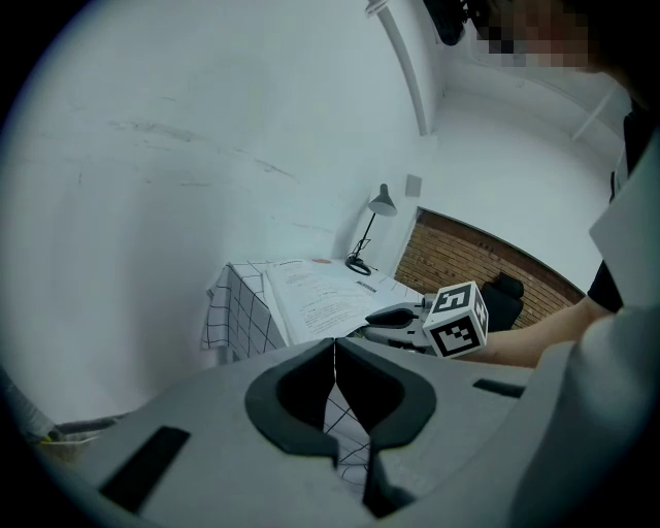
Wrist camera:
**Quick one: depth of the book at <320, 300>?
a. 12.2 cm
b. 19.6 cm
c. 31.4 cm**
c. 31.4 cm

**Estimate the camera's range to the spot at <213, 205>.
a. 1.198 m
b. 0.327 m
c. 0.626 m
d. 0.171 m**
b. 0.327 m

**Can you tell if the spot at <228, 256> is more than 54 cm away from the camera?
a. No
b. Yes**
a. No

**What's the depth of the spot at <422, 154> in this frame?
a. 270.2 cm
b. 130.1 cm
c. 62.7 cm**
b. 130.1 cm

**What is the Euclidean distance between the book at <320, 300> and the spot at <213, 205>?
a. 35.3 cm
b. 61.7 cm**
a. 35.3 cm

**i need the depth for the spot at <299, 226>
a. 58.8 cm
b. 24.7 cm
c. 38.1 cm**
a. 58.8 cm

